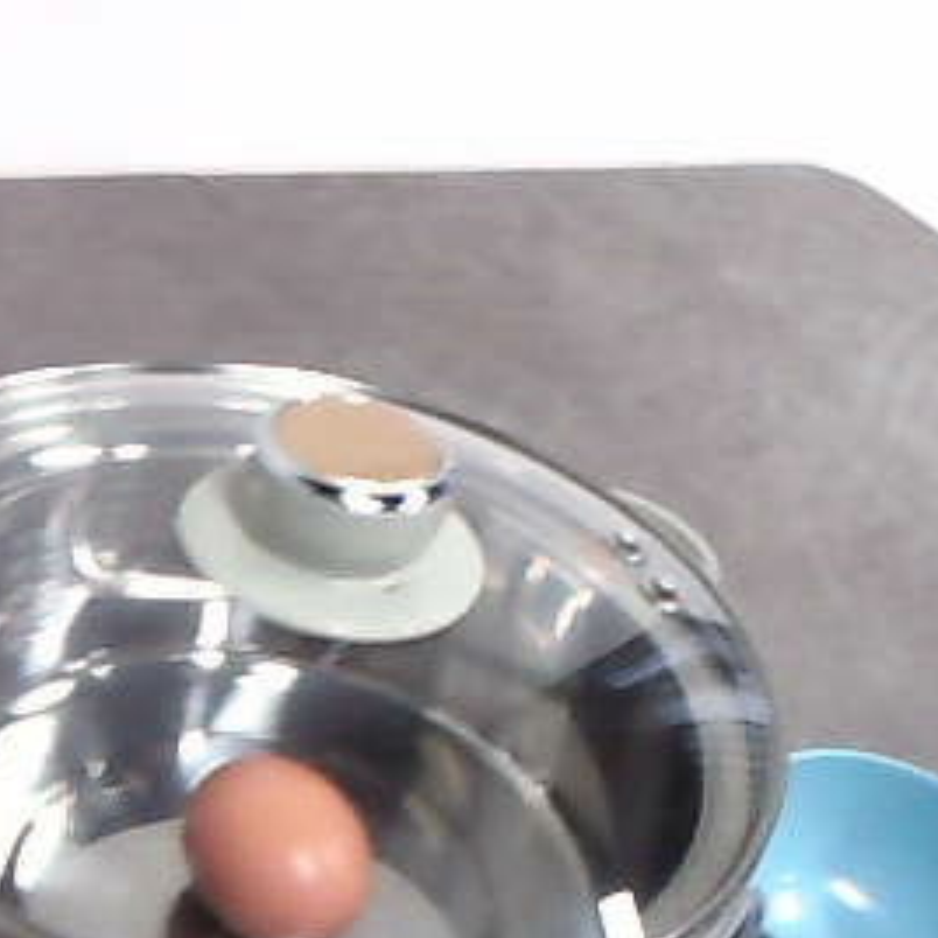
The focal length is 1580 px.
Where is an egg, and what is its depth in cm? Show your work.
Position in the image: (271, 834)
Endpoints: (187, 852), (369, 852)
Size in pixels = 369 - 187 = 182 px
Actual size: about 4.6 cm
Depth = focal length * actual size / size in pixels = 1580 * 4.6 / 182 = 39.9 cm
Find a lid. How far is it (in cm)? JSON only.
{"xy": [92, 582], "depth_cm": 42.8}
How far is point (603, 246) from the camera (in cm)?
96.4
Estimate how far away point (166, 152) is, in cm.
86.9
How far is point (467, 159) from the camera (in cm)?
100.2
